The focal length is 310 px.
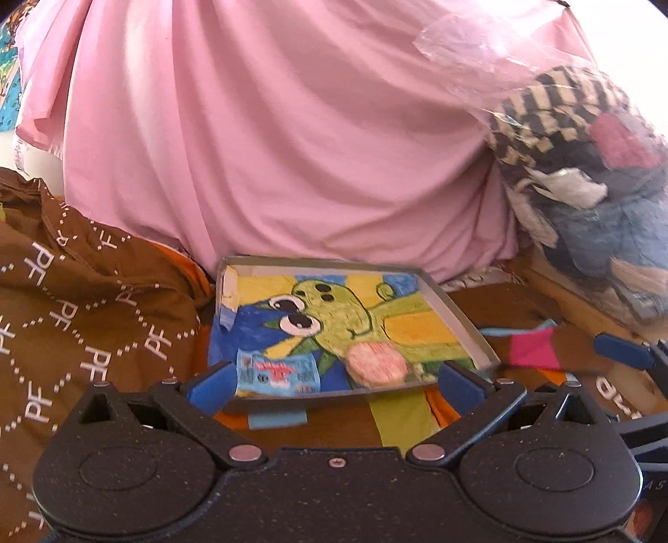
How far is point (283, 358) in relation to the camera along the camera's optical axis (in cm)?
35.1

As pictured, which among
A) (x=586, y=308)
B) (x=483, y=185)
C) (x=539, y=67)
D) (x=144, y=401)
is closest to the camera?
(x=144, y=401)

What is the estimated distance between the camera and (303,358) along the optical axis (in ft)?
1.17

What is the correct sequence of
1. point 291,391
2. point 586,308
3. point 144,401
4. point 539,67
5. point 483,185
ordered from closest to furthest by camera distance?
1. point 144,401
2. point 291,391
3. point 539,67
4. point 586,308
5. point 483,185

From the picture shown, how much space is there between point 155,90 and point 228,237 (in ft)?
0.79

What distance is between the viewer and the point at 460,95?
0.41 meters

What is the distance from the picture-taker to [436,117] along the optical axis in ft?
1.59

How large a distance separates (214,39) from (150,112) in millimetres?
147

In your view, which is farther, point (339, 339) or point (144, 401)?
point (339, 339)

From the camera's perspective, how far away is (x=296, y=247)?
0.47 m

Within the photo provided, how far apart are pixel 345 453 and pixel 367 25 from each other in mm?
586

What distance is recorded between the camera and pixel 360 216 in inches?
19.02

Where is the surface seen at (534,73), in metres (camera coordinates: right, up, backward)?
(0.307, 0.334, -0.326)

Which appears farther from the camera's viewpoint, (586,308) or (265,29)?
(586,308)

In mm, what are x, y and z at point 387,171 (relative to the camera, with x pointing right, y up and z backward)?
(81, 190, -484)

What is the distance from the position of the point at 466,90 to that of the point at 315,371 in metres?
0.48

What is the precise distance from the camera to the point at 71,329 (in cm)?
20.7

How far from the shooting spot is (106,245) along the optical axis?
0.28 m

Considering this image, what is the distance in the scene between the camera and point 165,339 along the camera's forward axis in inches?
10.64

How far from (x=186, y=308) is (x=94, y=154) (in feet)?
0.89

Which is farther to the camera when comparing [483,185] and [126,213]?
[483,185]

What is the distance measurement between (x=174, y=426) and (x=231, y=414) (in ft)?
0.78

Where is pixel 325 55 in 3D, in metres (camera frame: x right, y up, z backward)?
(-0.018, 0.350, -0.377)
